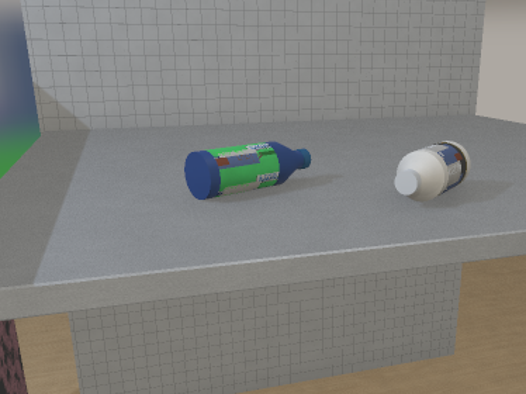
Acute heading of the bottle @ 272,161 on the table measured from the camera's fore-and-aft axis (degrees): 52
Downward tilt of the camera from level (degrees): 14
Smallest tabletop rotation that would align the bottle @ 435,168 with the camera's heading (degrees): 38
